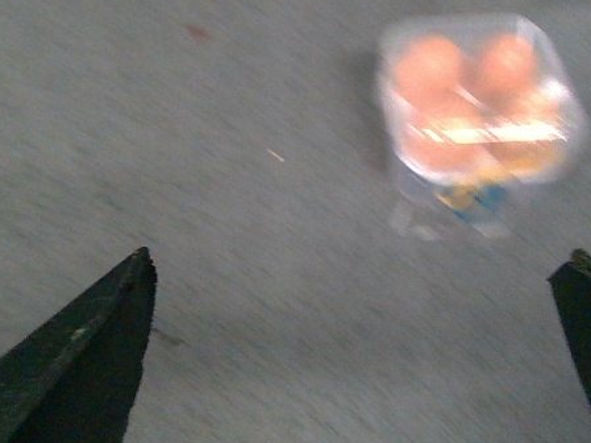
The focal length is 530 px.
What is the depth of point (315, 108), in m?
0.354
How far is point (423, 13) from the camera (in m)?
0.420
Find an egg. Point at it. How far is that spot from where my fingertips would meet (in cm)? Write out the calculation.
Where the fingertips would meet: pixel (350, 269), depth ≈ 10.2 cm
Egg: pixel (429, 67), depth ≈ 29.8 cm
Ahead = object depth - fingertip depth = 29.8 - 10.2 = 19.6 cm
Right of the fingertips ≈ 6.2 cm
Down from the fingertips ≈ -7.3 cm
Distance = √(ahead² + right² + down²) = √(19.6² + 6.2² + (-7.3)²) = 21.8 cm
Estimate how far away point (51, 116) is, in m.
0.342
